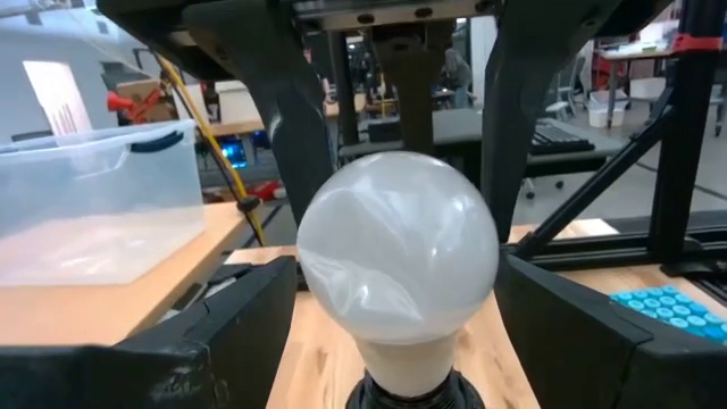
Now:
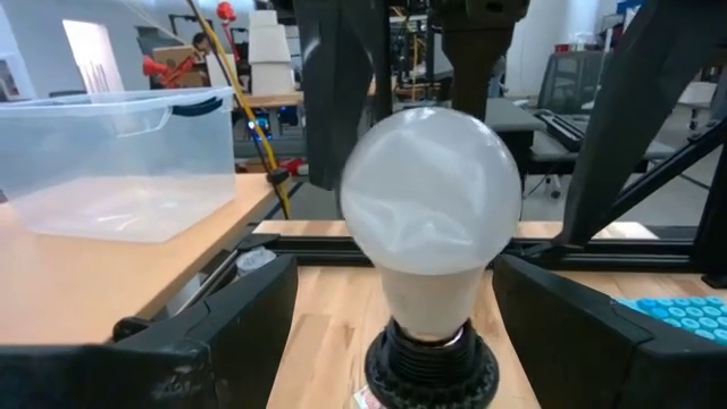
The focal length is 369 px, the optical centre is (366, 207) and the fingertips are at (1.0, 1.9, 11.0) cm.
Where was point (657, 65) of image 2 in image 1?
[516, 94]
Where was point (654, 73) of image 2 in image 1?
[517, 101]
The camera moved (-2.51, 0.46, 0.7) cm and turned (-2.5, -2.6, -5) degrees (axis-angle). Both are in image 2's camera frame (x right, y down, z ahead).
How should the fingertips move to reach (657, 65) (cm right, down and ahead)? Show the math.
Same point in image 1: (516, 94)
Lens distortion: small
With the camera's turn undone = (516, 94) rotated by (2.5, 2.6, 5) degrees = (549, 88)
Shift in x = 549 − 657 = -108 px
Pixels from centre = 549 − 366 = 183 px
Depth = (focal length × move right − pixels from centre × move ahead) ÷ shift = (369 × (-2.51) − 183 × 0.7) ÷ (-108) = (-926.19 − 128.1) ÷ (-108) = -1054.29 ÷ (-108) = 9.8 cm
Right of the camera = (x − centre x) × depth ÷ focal length = (657 − 366) × 9.8 ÷ 369 = 7.7 cm
Down from the camera = (y − centre y) × depth ÷ focal length = (65 − 207) × 9.8 ÷ 369 = -3.8 cm
Offset = (right, down, depth) − fingertips = (7.7, -3.8, 9.8) − (1.0, 1.9, 11.0) = (6.7, -5.7, -1.2) cm
If I closed now, would that point be between the fingertips? no
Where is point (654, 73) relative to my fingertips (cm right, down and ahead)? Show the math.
Same point in image 1: (517, 101)
Lens distortion: small
With the camera's turn undone = (517, 101) rotated by (2.5, 2.6, 5) degrees = (549, 96)
Shift in x = 549 − 654 = -105 px
Pixels from centre = 549 − 366 = 183 px
Depth = (focal length × move right − pixels from centre × move ahead) ÷ shift = (369 × (-2.51) − 183 × 0.7) ÷ (-105) = (-926.19 − 128.1) ÷ (-105) = -1054.29 ÷ (-105) = 10.0 cm
Right of the camera = (x − centre x) × depth ÷ focal length = (654 − 366) × 10.0 ÷ 369 = 7.8 cm
Down from the camera = (y − centre y) × depth ÷ focal length = (73 − 207) × 10.0 ÷ 369 = -3.6 cm
Offset = (right, down, depth) − fingertips = (7.8, -3.6, 10.0) − (1.0, 1.9, 11.0) = (6.8, -5.5, -1.0) cm
If I closed now, would that point be between the fingertips? no
